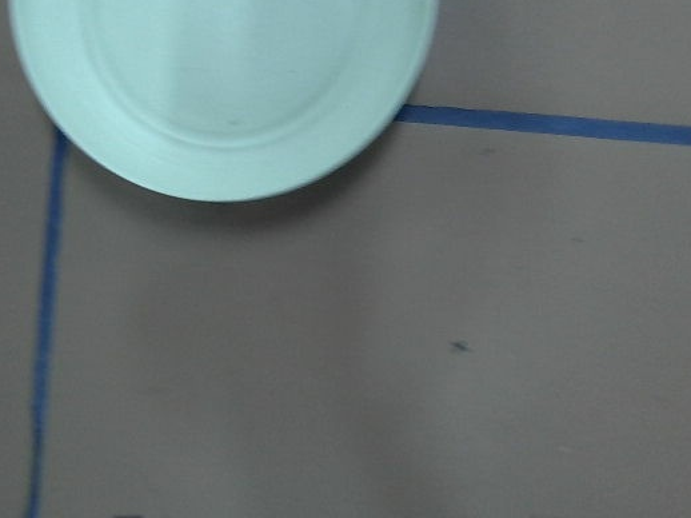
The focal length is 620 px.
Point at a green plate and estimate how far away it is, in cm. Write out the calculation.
Location: (223, 24)
Edges: (14, 39), (431, 39)
Apparent span = 431 − 14 = 417 px
Physical span ≈ 22.5 cm
Distance from the camera = focal length × physical span ÷ apparent span = 620 × 22.5 ÷ 417 = 33.5 cm
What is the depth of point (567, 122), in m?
0.335
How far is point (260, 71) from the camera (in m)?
0.347
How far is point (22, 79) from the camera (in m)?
0.368
